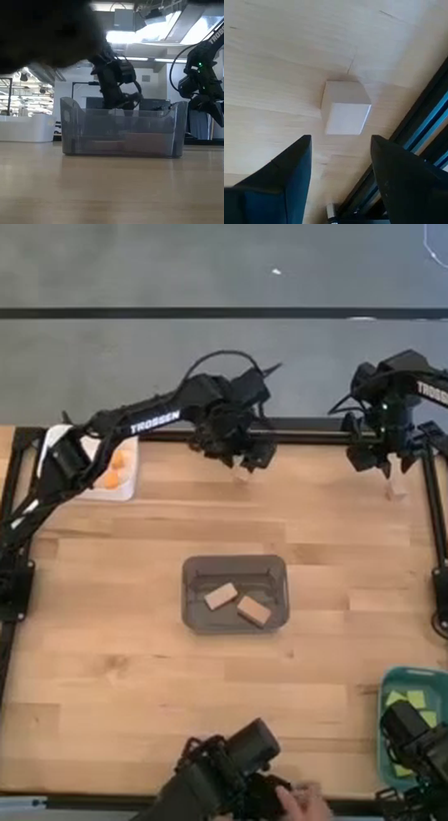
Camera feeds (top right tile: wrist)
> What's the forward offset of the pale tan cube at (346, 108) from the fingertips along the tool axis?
~3.5 centimeters
